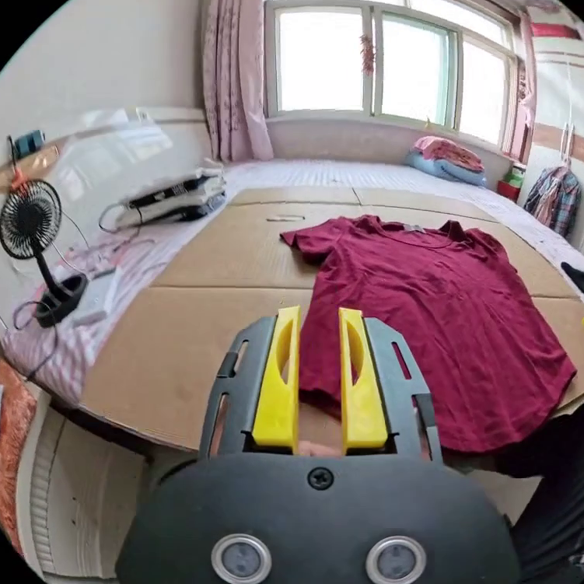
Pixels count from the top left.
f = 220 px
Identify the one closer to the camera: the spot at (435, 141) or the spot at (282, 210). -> spot at (282, 210)
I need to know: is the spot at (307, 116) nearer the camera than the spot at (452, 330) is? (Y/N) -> N
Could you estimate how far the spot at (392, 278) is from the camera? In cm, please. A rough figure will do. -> 46
